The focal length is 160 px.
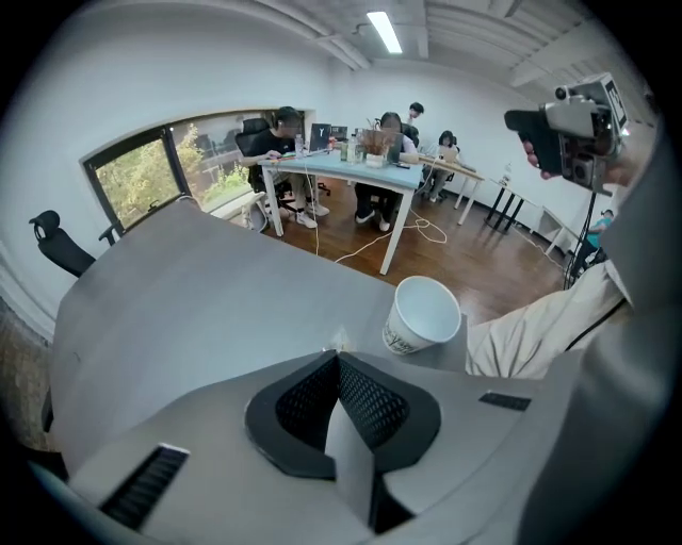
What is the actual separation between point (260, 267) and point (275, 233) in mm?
1391

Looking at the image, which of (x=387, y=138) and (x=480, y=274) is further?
(x=480, y=274)

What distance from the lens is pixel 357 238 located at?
60.23 inches

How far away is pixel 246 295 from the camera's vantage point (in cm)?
22.5

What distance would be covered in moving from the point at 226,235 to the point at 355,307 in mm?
336

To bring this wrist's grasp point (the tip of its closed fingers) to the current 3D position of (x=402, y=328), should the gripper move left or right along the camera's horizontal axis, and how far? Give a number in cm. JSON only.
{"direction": "right", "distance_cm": 5.4}

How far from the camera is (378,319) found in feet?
0.686

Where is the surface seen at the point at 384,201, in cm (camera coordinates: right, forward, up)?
(53.0, 168.4, 80.0)

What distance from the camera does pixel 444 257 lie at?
142.9 centimetres

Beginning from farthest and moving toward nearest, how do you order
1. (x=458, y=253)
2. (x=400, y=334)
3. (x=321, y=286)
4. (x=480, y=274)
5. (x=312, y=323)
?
(x=458, y=253)
(x=480, y=274)
(x=321, y=286)
(x=312, y=323)
(x=400, y=334)

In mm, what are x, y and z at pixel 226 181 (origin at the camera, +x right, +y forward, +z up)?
(-1411, 1647, 1165)

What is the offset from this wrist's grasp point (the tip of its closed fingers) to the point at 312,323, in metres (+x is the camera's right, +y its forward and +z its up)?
(-0.040, 0.093, -0.013)

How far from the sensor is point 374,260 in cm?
133.9

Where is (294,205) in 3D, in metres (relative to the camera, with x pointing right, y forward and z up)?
(-0.511, 1.817, 0.803)

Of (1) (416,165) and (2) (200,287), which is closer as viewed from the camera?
(2) (200,287)

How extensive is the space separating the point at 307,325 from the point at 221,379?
12.6 cm

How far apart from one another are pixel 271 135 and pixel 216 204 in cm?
117.7

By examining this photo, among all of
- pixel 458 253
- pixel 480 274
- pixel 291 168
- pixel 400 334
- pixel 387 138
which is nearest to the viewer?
pixel 400 334

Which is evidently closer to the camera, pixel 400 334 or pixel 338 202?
pixel 400 334

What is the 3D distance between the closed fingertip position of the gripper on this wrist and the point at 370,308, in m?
0.118

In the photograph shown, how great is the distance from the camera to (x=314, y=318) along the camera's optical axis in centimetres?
20.7

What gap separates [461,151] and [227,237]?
397.7cm

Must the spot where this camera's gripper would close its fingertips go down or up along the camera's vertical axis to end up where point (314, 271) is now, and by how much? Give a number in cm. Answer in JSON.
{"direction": "up", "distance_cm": 5.4}

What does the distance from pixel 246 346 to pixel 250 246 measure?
0.683ft

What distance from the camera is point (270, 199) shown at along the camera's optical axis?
121.7 centimetres

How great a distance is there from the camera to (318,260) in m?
0.284

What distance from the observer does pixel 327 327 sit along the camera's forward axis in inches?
7.86
